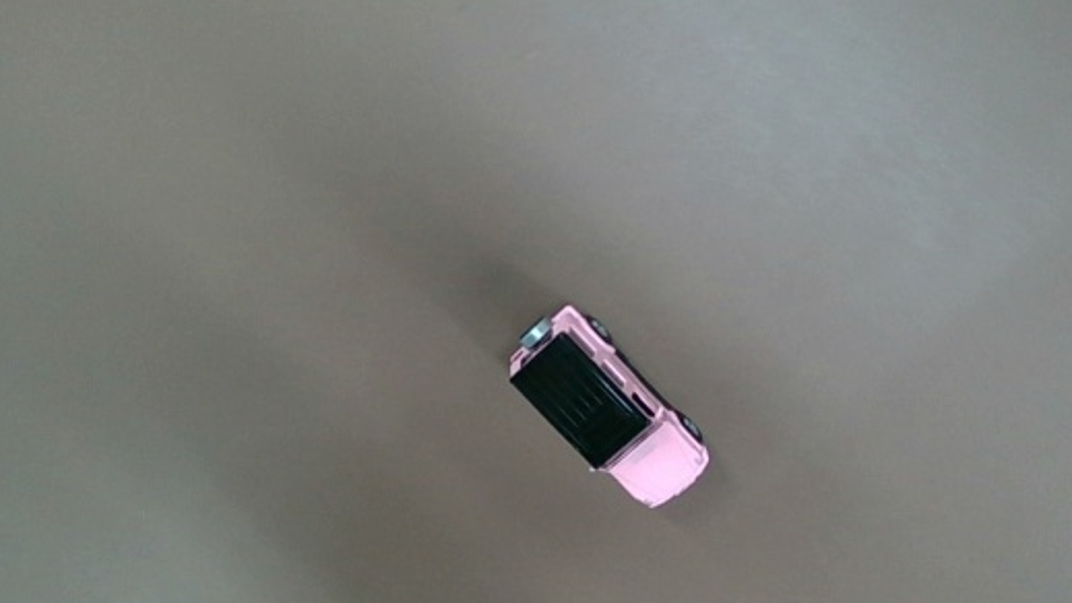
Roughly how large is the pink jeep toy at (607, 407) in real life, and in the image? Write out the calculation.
Real size ≈ 12.8 cm
Opposite edges: (531, 327), (685, 489)
Size in pixels = √((685 − 531)² + (489 − 327)²) = 224 px
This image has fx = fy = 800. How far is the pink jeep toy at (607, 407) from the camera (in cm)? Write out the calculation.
Distance = focal length × real size ÷ size in pixels = 800 × 12.8 ÷ 224 = 45.7 cm
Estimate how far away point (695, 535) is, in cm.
49.8
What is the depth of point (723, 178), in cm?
44.7
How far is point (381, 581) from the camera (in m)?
0.53
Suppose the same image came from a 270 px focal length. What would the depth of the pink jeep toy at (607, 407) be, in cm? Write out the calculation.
Distance = focal length × real size ÷ size in pixels = 270 × 12.8 ÷ 224 = 15.4 cm
